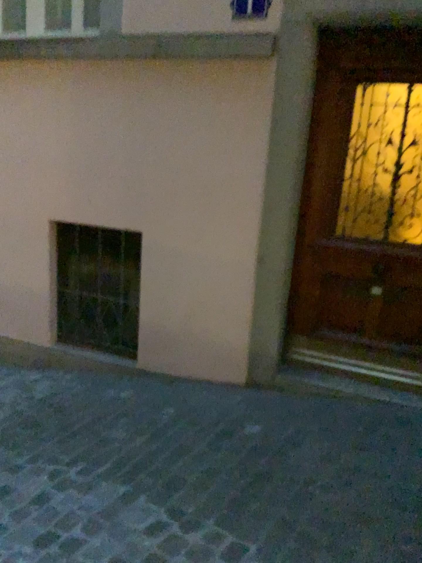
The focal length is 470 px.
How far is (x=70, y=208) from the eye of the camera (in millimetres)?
3295

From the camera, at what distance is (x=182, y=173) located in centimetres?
293

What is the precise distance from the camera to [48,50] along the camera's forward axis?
3084mm

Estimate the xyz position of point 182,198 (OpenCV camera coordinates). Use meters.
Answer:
(-0.17, -0.48, 2.96)

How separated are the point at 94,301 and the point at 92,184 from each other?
2.93 feet

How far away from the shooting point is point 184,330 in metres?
3.14

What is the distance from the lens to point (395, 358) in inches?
114

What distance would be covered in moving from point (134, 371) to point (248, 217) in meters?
1.35

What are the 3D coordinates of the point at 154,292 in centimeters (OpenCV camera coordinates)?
(-38, 11, 316)

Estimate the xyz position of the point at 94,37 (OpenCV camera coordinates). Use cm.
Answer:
(-73, -150, 297)

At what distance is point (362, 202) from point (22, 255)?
2.45m

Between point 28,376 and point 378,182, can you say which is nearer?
point 378,182

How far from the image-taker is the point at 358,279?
9.46ft

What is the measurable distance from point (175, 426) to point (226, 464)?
0.44 metres

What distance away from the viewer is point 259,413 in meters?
2.63

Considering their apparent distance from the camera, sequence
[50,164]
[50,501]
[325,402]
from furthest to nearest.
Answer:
[50,164], [325,402], [50,501]

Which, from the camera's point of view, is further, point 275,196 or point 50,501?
point 275,196

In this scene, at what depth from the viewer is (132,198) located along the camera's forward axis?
309 centimetres

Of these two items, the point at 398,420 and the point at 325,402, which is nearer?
the point at 398,420

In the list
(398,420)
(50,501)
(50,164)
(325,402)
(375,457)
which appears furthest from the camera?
(50,164)

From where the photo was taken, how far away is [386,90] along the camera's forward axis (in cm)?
265

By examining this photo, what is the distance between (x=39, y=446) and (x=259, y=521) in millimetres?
1202

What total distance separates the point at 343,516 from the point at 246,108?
6.95 ft
